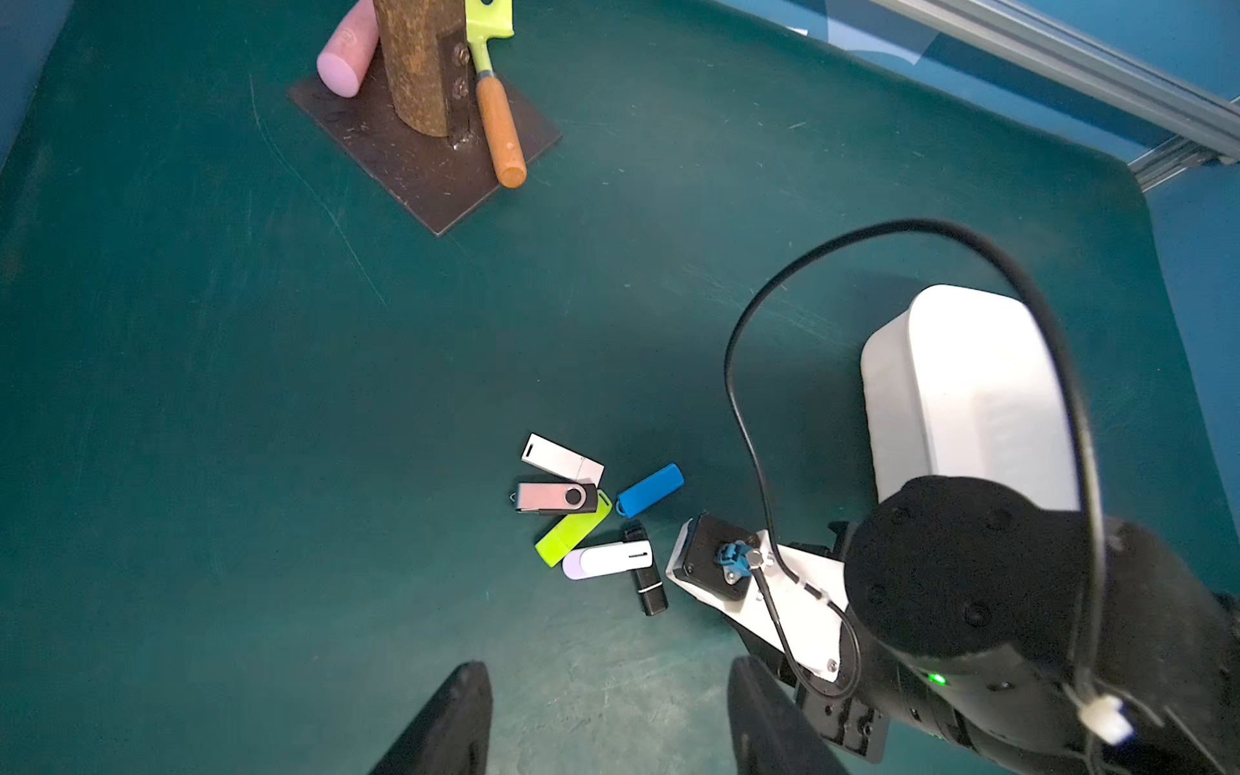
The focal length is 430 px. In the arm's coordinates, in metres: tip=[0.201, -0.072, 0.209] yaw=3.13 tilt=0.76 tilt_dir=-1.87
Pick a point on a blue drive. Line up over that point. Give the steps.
Blue drive: pixel (665, 480)
Going straight down, the gripper lands at: (533, 566)
Error right in the picture ≈ 0.090 m
Error up in the picture ≈ 0.053 m
Picture right, in the arm's axes = (cos(yaw), sin(yaw)) = (cos(3.13), sin(3.13)) = (-1.000, 0.012)
Picture up, in the arm's axes = (-sin(yaw), cos(yaw)) = (-0.012, -1.000)
Move = error right × picture right + error up × picture up = 0.090 × (-1.000, 0.012) + 0.053 × (-0.012, -1.000) = (-0.091, -0.052) m
Target = tip + move = (0.201, -0.072) + (-0.091, -0.052) = (0.110, -0.124) m
Length of the move = √((-0.091)² + (-0.052)²) = 0.105 m
Lined up to begin with (within 0.02 m)? 0.105 ≥ 0.02, so no
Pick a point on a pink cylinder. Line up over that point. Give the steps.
Pink cylinder: pixel (346, 55)
Going straight down, the gripper lands at: (533, 566)
Error right in the picture ≈ -0.141 m
Error up in the picture ≈ 0.307 m
Picture right, in the arm's axes = (cos(yaw), sin(yaw)) = (cos(3.13), sin(3.13)) = (-1.000, 0.012)
Picture up, in the arm's axes = (-sin(yaw), cos(yaw)) = (-0.012, -1.000)
Move = error right × picture right + error up × picture up = -0.141 × (-1.000, 0.012) + 0.307 × (-0.012, -1.000) = (0.137, -0.309) m
Target = tip + move = (0.201, -0.072) + (0.137, -0.309) = (0.338, -0.381) m
Length of the move = √(0.137² + (-0.309)²) = 0.338 m
Lined up to begin with (within 0.02 m)? 0.338 ≥ 0.02, so no
